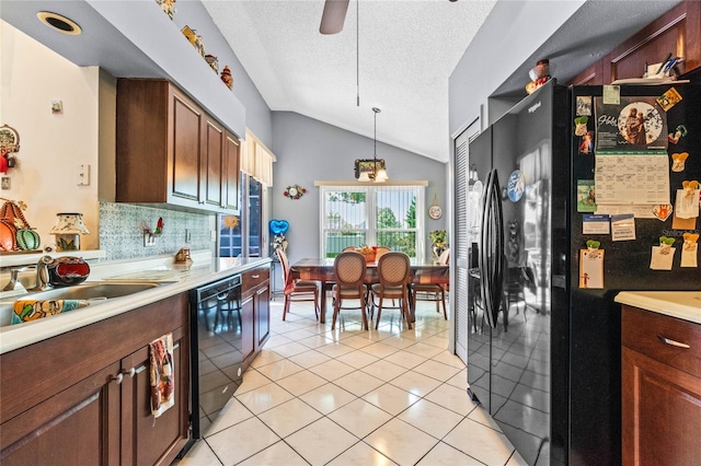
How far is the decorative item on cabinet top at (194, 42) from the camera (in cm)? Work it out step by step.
Edges: (182, 28), (205, 55)
True size ~ 25.9 cm
Size in pixels = sqrt((205 - 182)**2 + (55 - 28)**2) = 35 px
Focal length ~ 320 px
Depth = focal length * true size / size in pixels = 320 * 25.9 / 35 = 236.8 cm
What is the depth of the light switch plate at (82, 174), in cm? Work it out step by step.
Edges: (83, 163), (83, 186)
True size ~ 13.2 cm
Size in pixels = 186 - 163 = 23 px
Depth = focal length * true size / size in pixels = 320 * 13.2 / 23 = 183.7 cm
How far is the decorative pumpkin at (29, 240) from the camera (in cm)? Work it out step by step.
Edges: (15, 239), (40, 239)
True size ~ 11.3 cm
Size in pixels = 40 - 15 = 25 px
Depth = focal length * true size / size in pixels = 320 * 11.3 / 25 = 144.6 cm
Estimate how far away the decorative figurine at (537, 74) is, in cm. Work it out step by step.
Edges: (549, 60), (525, 91)
True size ~ 20.4 cm
Size in pixels = sqrt((549 - 525)**2 + (91 - 60)**2) = 39 px
Depth = focal length * true size / size in pixels = 320 * 20.4 / 39 = 167.4 cm
